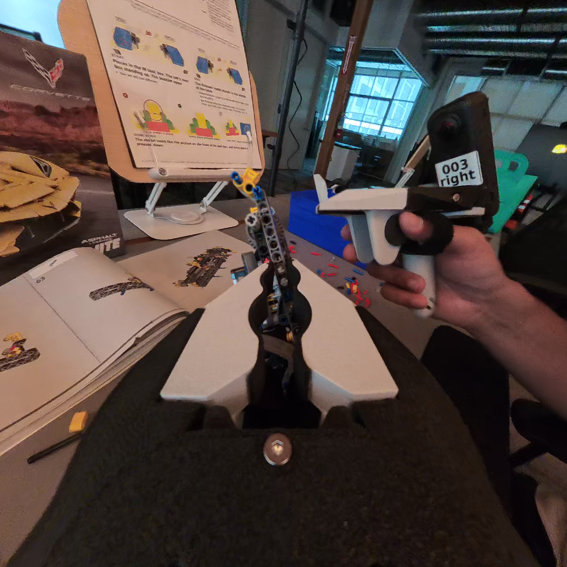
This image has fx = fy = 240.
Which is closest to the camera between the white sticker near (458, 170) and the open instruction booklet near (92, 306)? The white sticker.
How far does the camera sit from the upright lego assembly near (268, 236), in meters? Approximately 0.15 m.
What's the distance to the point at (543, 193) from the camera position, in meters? Approximately 4.30 m.
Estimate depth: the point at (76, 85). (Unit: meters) Approximately 0.28 m.
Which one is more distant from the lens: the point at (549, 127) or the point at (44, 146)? The point at (549, 127).
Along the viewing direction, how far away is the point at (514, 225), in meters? Approximately 2.83 m.
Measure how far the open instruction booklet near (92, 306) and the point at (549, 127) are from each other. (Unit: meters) Approximately 7.27 m.
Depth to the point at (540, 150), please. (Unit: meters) Approximately 4.55 m.
